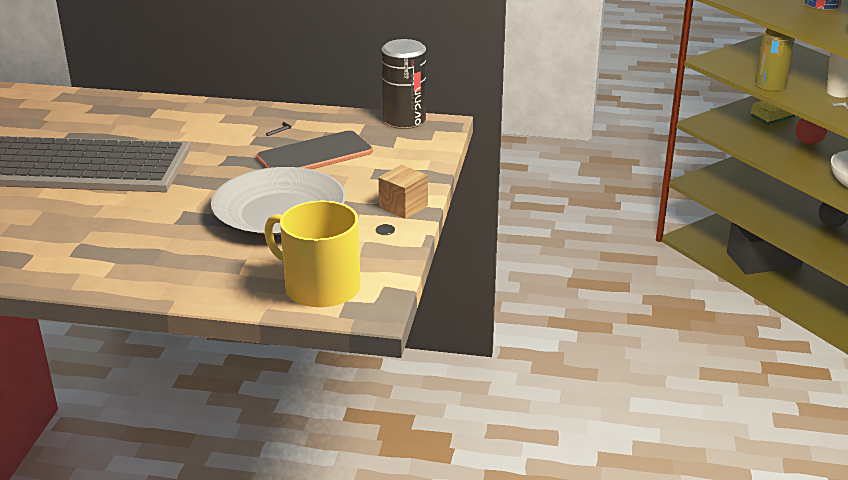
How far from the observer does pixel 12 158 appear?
1.59m

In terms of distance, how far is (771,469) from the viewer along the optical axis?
6.901 ft

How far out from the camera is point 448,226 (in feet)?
7.37

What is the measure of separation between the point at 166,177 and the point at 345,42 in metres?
0.63

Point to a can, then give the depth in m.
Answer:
(404,83), 1.662 m

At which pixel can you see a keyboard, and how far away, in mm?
(90, 163), 1583 mm

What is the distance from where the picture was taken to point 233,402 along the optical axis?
227.2 cm

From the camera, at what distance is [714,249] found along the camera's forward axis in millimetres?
2743

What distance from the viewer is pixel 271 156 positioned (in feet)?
5.29

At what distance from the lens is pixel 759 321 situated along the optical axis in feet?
8.22

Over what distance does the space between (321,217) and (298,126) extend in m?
0.41

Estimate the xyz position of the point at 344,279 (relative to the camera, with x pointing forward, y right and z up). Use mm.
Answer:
(1297, -92, -46)

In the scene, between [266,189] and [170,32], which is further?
[170,32]

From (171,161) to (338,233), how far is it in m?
0.36

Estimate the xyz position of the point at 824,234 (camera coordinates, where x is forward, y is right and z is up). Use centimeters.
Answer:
(250.1, 89.3, 1.2)

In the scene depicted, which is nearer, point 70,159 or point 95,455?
point 70,159

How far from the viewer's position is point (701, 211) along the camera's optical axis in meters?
2.92

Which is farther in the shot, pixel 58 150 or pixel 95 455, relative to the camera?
pixel 95 455

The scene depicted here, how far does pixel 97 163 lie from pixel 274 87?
628 mm
